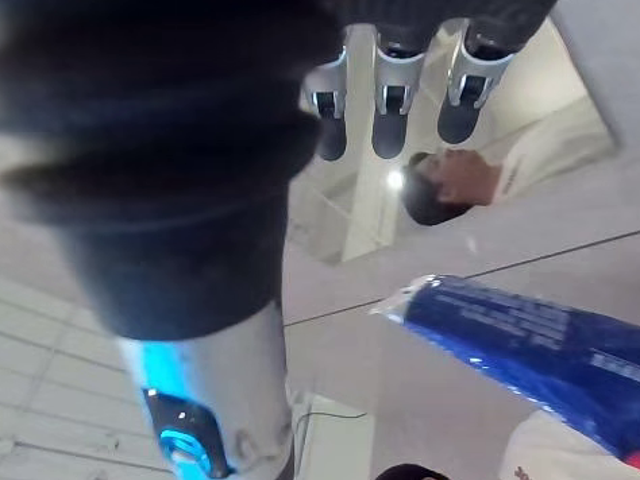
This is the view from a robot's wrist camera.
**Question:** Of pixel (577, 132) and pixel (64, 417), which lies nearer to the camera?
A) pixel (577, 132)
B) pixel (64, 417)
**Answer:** A) pixel (577, 132)

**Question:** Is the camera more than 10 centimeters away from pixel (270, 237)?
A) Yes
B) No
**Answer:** B) No

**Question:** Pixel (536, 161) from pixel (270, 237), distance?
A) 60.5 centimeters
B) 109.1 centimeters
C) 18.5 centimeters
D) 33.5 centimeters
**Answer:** A) 60.5 centimeters

